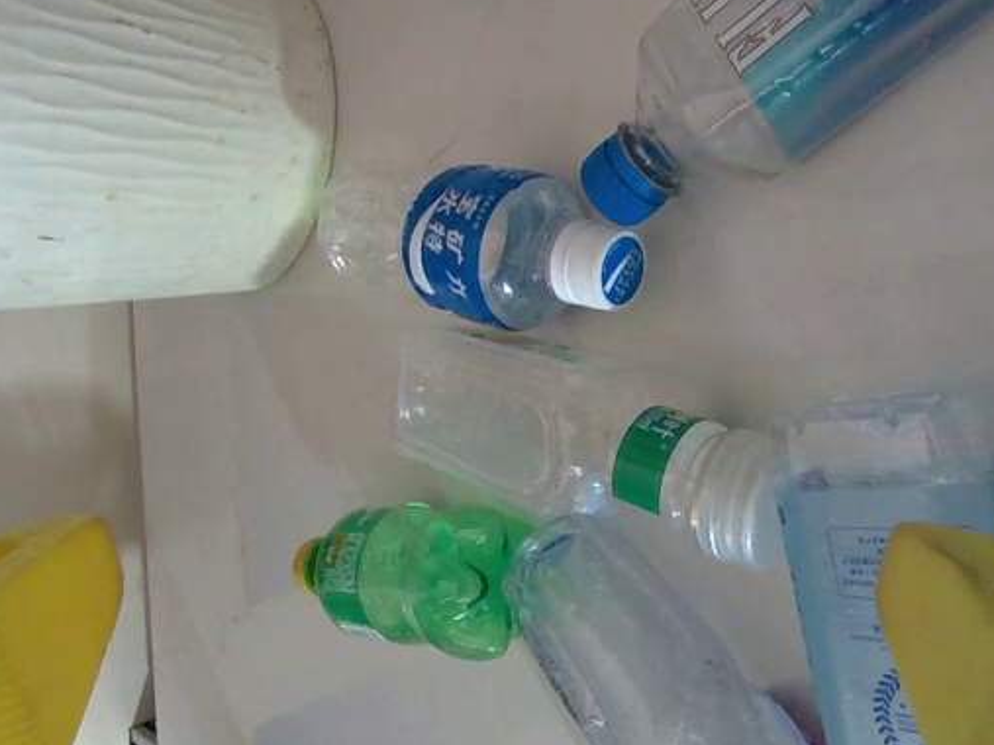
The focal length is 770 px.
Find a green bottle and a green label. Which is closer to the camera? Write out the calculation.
Green bottle: pixel (406, 575), depth ≈ 32.2 cm
Green label: pixel (659, 428), depth ≈ 24.9 cm
Compare the depths: 24.9 < 32.2
Closer: green label
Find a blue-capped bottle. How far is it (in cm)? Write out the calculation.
Location: (498, 248)
Opposite edges: (473, 321), (490, 167)
Size in pixels = √((490 - 473)² + (321 - 167)²) = 155 px
Real size ≈ 6.0 cm
Distance from the camera = focal length × real size / size in pixels = 770 × 6.0 / 155 = 29.8 cm
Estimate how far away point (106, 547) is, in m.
0.092
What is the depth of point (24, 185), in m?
0.348
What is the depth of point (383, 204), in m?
0.330
